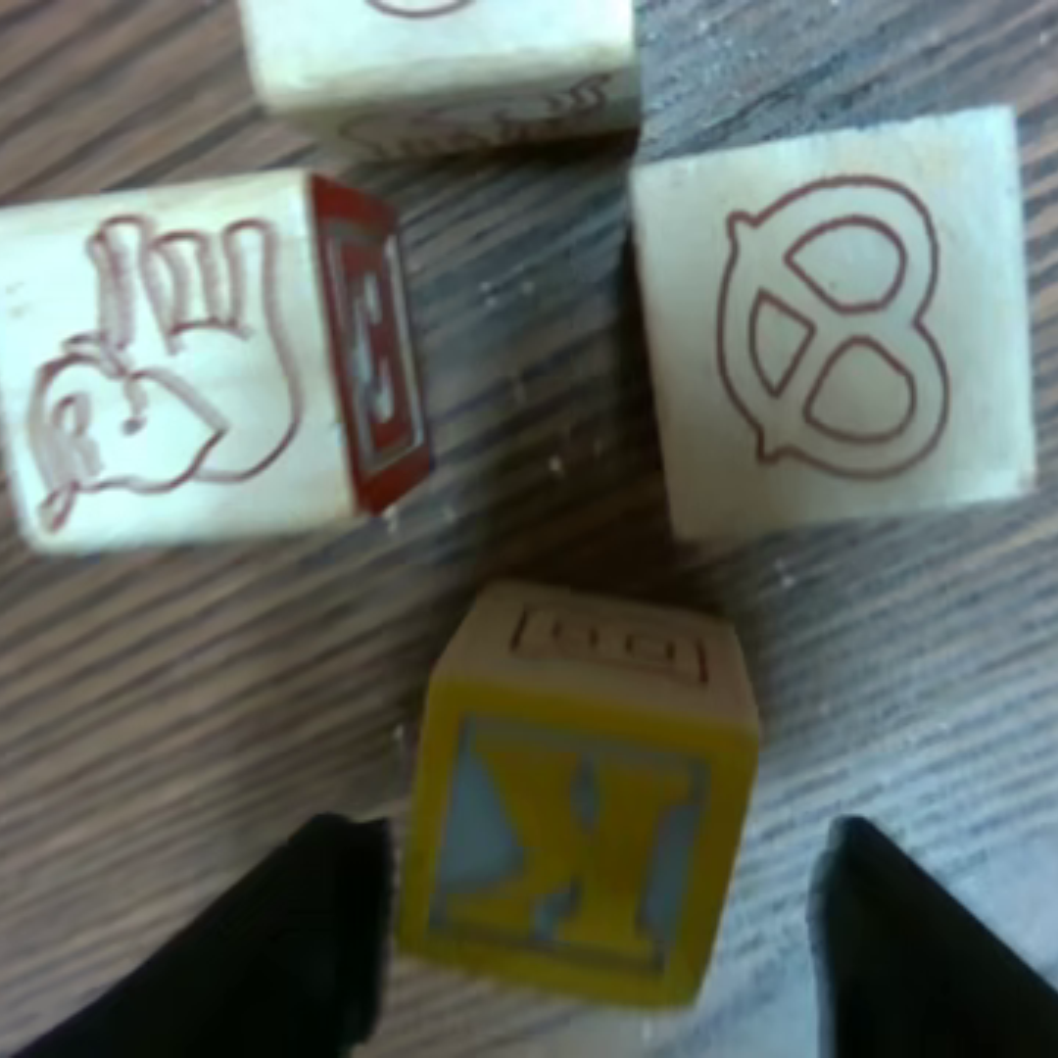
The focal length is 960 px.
Side to side, the width of the pretzel block at (x=827, y=245) is about 2.9 cm.
The depth of the pretzel cube at (x=404, y=77) is 7.3 cm.
